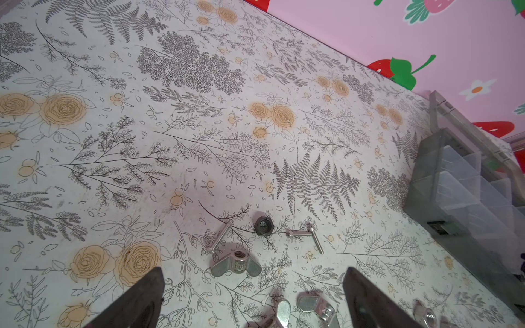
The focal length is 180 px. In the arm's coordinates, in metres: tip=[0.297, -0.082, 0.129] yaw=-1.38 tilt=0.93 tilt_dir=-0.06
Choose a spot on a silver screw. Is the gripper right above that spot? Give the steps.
Silver screw: pixel (210, 248)
Spot straight below the gripper: (222, 266)
Gap right in the image: about -0.013 m
Gap up in the image: about 0.016 m
Image right, in the arm's axes = (cos(yaw), sin(yaw)) = (cos(-1.38), sin(-1.38)) = (0.190, -0.982)
Image up, in the arm's axes = (-sin(yaw), cos(yaw)) = (0.982, 0.190)
Move = gap right * image right + gap up * image up = -0.013 * (0.190, -0.982) + 0.016 * (0.982, 0.190) = (0.013, 0.016) m
Goal = tip + move = (0.297, -0.082) + (0.013, 0.016) = (0.310, -0.066) m
Distance to move = sqrt(0.013^2 + 0.016^2) = 0.021 m
Lined up (within 0.02 m)? 0.021 >= 0.02, so no
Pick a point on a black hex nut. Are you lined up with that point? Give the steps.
Black hex nut: pixel (265, 226)
Spot straight below the gripper: (222, 266)
Gap right in the image: about 0.051 m
Gap up in the image: about 0.041 m
Image right, in the arm's axes = (cos(yaw), sin(yaw)) = (cos(-1.38), sin(-1.38)) = (0.190, -0.982)
Image up, in the arm's axes = (-sin(yaw), cos(yaw)) = (0.982, 0.190)
Move = gap right * image right + gap up * image up = 0.051 * (0.190, -0.982) + 0.041 * (0.982, 0.190) = (0.050, -0.042) m
Goal = tip + move = (0.297, -0.082) + (0.050, -0.042) = (0.347, -0.124) m
Distance to move = sqrt(0.050^2 + (-0.042)^2) = 0.065 m
Lined up (within 0.02 m)? 0.065 >= 0.02, so no
